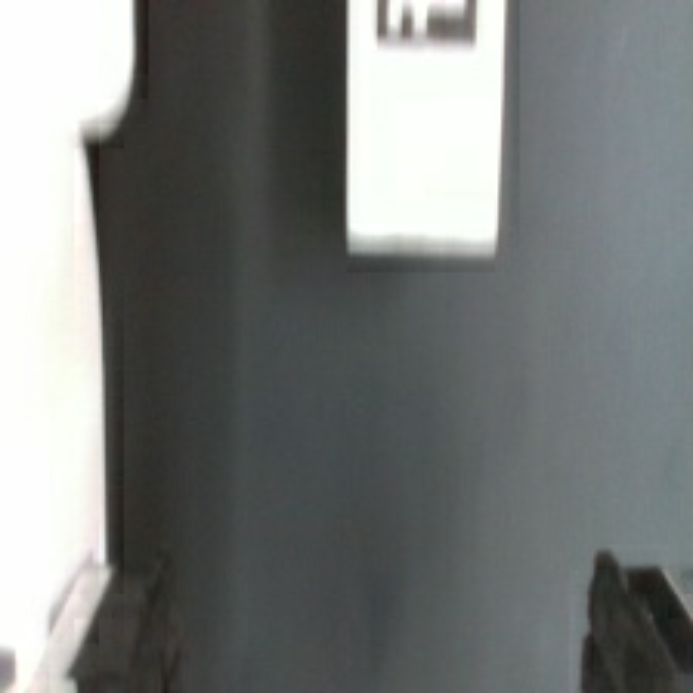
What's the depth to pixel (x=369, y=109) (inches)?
3.8 inches.
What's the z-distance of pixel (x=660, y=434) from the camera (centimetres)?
I'd estimate 13.6 centimetres.
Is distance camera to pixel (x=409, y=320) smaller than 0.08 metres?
no
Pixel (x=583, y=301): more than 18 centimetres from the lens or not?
no
